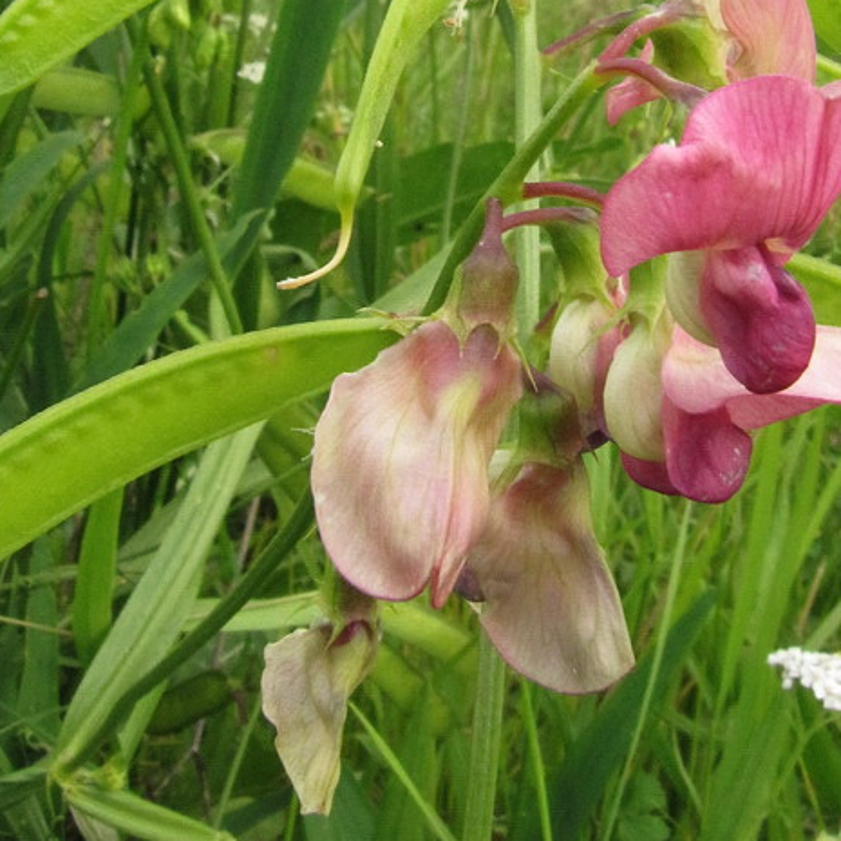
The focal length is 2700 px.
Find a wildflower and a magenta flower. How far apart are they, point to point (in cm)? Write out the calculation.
Wildflower: at (420, 440), depth ≈ 28.2 cm
Magenta flower: at (742, 212), depth ≈ 26.7 cm
Gap across the image ≈ 4.0 cm
Depth gap = 28.2 - 26.7 = 1.5 cm
Distance = √(gap across the image² + depth gap²) = √(4.0² + 1.5²) = 4.3 cm
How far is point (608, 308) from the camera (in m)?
0.296
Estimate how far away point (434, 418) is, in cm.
28.4
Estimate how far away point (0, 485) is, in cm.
28.4
